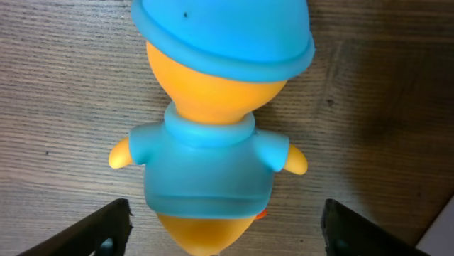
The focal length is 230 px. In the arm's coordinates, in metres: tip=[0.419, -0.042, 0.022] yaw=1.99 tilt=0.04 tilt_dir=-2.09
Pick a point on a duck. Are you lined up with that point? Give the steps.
Duck: pixel (216, 135)
Spot straight below the gripper: (225, 210)
Error right in the image ≈ -0.003 m
Error up in the image ≈ 0.037 m
Image right, in the arm's axes = (cos(yaw), sin(yaw)) = (cos(1.99), sin(1.99)) = (-0.407, 0.913)
Image up, in the arm's axes = (-sin(yaw), cos(yaw)) = (-0.913, -0.407)
Move = error right × image right + error up × image up = -0.003 × (-0.407, 0.913) + 0.037 × (-0.913, -0.407) = (-0.033, -0.018) m
Goal = tip + move = (0.419, -0.042) + (-0.033, -0.018) = (0.386, -0.060) m
Distance to move = √((-0.033)² + (-0.018)²) = 0.038 m
Lined up (within 0.02 m)? 0.038 ≥ 0.02, so no
